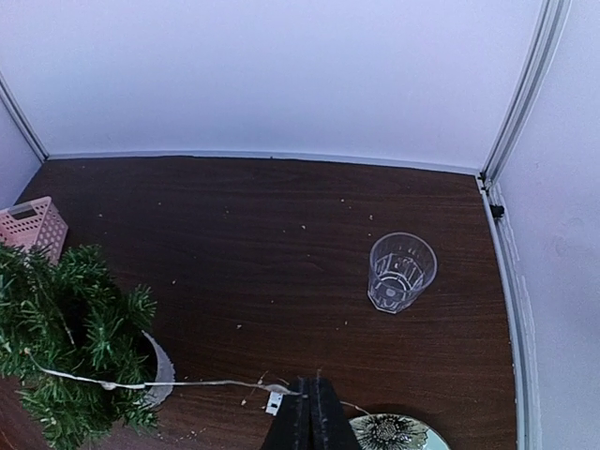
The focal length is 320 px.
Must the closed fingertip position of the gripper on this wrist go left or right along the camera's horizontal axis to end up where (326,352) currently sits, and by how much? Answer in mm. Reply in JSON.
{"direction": "right", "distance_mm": 27}

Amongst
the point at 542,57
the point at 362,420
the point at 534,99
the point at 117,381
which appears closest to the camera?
the point at 117,381

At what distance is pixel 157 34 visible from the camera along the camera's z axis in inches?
18.17

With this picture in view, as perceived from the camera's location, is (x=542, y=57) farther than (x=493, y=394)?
Yes

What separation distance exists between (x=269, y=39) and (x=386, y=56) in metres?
0.195

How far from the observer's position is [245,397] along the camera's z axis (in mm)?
355

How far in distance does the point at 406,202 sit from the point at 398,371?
290 mm

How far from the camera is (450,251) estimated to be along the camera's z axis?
47.2 cm

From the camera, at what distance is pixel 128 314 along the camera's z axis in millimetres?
222

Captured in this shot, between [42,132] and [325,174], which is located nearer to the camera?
[325,174]

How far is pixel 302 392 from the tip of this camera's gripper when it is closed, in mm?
13

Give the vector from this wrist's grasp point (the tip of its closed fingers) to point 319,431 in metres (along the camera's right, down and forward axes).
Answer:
(0.002, -0.005, -0.028)

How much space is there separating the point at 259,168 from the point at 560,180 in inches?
20.79

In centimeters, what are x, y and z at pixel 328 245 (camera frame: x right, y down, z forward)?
(3.7, 3.5, 49.2)

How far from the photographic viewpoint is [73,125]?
64.0 cm

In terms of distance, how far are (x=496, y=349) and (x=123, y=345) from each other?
450 millimetres

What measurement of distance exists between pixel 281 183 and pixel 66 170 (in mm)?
583

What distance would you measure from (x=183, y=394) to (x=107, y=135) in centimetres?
62.6

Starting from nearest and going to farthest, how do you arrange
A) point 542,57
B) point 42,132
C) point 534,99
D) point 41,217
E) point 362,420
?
point 362,420 → point 542,57 → point 534,99 → point 41,217 → point 42,132

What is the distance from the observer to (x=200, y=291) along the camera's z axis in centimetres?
44.9

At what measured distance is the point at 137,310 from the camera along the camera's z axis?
0.231m

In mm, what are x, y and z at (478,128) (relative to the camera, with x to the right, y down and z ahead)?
(335, -180, 531)

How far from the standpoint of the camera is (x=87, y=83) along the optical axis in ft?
1.787

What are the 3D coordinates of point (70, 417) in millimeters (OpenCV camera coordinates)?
(-174, 145, 161)

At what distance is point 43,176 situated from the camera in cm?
65.0

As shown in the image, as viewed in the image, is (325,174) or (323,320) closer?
(323,320)

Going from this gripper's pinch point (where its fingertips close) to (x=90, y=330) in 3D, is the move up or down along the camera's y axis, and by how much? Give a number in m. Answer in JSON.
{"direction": "down", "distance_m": 0.025}
